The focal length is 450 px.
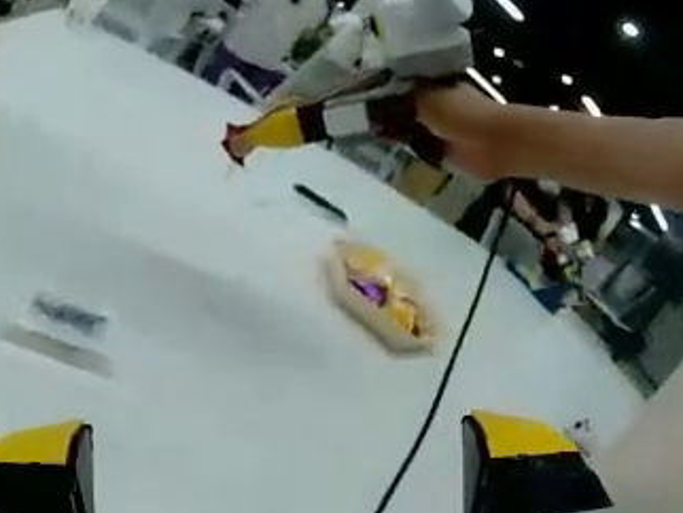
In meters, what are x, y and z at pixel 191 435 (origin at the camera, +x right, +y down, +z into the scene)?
(-0.095, 0.122, 0.273)

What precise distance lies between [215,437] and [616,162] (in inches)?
13.63

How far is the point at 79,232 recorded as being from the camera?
347 mm

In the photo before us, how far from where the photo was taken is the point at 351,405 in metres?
0.41

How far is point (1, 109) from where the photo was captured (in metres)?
0.39

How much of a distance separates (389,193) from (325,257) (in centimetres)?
74.7

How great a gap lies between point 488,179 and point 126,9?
2080 millimetres

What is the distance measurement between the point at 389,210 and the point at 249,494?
961 mm

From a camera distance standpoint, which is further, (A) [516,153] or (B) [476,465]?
(A) [516,153]

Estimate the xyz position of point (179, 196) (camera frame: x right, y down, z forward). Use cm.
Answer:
(-19.7, -7.2, 51.9)

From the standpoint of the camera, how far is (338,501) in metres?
0.31

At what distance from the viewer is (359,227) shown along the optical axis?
880 mm

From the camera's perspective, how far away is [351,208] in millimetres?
948

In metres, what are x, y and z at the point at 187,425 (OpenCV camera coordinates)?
(-0.100, 0.117, 0.277)

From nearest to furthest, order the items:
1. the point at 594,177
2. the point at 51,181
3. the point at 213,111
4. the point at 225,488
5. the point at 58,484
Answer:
the point at 58,484 < the point at 225,488 < the point at 594,177 < the point at 51,181 < the point at 213,111

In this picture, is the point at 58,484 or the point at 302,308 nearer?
the point at 58,484

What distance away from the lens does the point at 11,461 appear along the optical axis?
7.3 cm

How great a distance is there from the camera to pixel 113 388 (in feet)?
0.85

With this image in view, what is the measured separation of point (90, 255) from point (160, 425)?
0.537 ft

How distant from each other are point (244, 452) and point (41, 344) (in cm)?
15.8

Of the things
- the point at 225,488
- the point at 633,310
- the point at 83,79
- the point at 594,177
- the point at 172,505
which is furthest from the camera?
the point at 633,310

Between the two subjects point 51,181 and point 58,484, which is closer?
point 58,484

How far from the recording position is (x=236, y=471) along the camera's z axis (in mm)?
274
